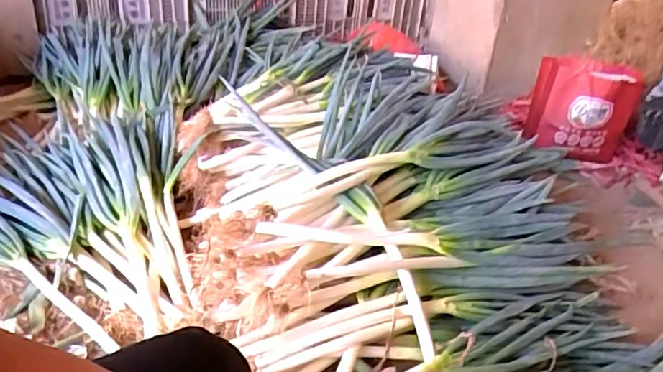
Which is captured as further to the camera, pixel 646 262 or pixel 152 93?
pixel 152 93

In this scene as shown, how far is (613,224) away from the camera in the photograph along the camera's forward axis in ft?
4.75

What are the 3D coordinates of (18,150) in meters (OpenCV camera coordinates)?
(-0.843, -0.096, 1.453)

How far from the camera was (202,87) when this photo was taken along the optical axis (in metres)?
1.57

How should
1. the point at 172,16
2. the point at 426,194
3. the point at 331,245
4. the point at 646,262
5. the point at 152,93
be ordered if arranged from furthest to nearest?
the point at 172,16 > the point at 152,93 > the point at 646,262 > the point at 426,194 > the point at 331,245

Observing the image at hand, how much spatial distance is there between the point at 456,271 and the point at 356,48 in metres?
0.92

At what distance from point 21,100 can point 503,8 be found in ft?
5.83

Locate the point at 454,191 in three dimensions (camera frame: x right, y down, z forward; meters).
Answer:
(0.258, 0.011, 1.135)

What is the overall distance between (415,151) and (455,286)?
0.880 ft

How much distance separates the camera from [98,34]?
1741 millimetres

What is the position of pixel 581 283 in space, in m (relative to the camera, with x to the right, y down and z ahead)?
(0.542, 0.212, 1.182)

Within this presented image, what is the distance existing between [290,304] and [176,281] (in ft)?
0.92

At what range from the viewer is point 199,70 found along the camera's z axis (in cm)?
154.0

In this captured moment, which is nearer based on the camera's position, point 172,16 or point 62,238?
point 62,238

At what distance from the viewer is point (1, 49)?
190.6cm

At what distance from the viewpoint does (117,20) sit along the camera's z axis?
1954mm

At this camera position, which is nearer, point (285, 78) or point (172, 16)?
point (285, 78)

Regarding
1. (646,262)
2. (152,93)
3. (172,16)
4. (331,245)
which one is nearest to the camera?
(331,245)

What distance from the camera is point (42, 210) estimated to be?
3.940 feet

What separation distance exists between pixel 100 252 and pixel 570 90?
4.563 ft

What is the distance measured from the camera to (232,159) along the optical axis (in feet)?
4.13

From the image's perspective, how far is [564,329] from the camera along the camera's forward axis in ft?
3.34

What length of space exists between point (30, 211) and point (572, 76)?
1521 mm
